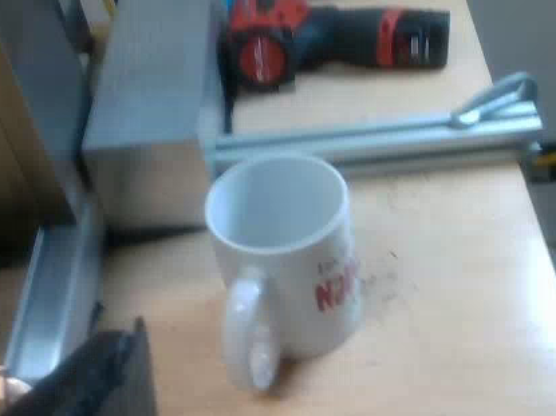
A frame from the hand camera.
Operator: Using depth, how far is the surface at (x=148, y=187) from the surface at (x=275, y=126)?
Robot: 143 millimeters
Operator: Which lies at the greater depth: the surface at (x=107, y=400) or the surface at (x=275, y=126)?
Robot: It's the surface at (x=275, y=126).
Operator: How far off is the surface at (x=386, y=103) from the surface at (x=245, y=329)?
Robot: Just about 303 millimeters.
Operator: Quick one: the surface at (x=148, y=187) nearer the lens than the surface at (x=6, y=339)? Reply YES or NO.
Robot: NO
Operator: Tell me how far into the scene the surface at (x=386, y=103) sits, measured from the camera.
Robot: 665 millimeters, roughly.
